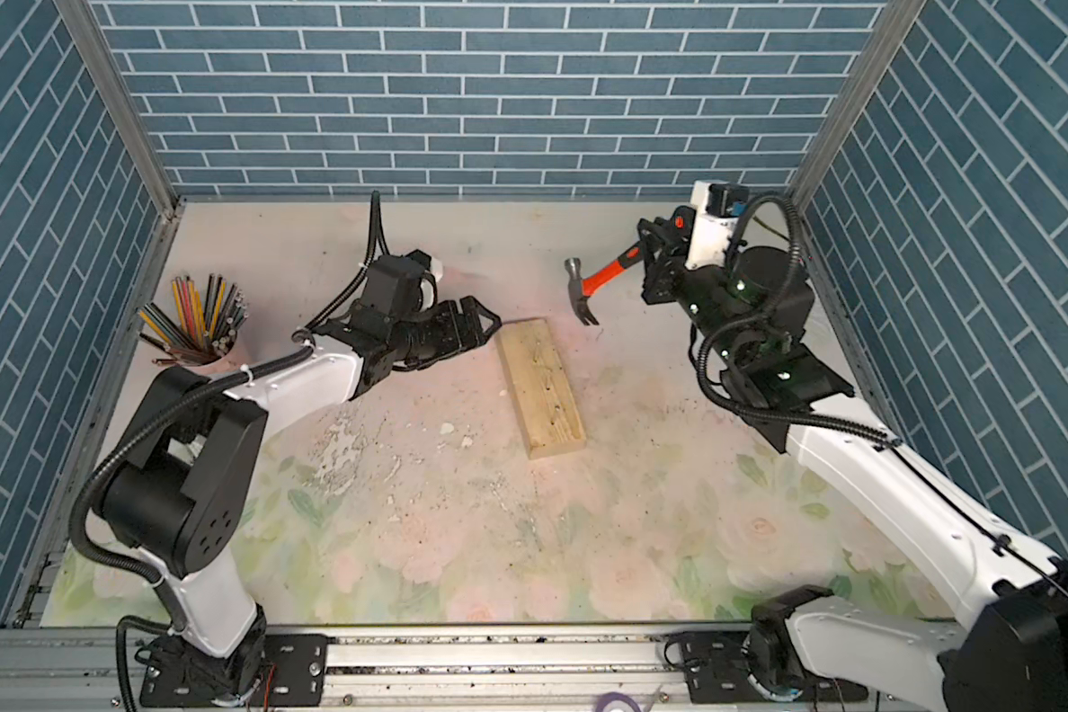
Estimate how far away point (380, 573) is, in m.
0.823
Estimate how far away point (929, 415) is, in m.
0.937
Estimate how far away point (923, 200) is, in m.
0.943
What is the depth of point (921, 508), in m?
0.474
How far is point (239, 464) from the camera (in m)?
0.477
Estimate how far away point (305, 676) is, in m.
0.746
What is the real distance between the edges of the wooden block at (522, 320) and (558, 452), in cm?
20.5
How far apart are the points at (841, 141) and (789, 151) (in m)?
0.087
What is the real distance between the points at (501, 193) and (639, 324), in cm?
38.9
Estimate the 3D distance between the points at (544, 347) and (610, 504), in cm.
23.3
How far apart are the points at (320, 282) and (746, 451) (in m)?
0.701
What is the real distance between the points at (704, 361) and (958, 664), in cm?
27.8
